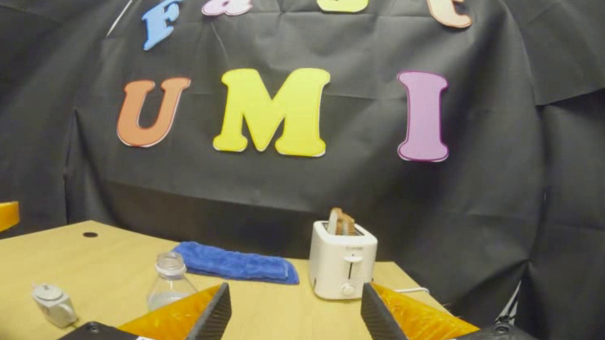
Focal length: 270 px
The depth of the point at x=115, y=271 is 46 cm.
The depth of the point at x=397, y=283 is 57 cm.
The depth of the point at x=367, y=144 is 71 cm.
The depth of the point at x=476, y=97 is 65 cm.
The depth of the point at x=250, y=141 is 78 cm.
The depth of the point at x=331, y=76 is 76 cm.
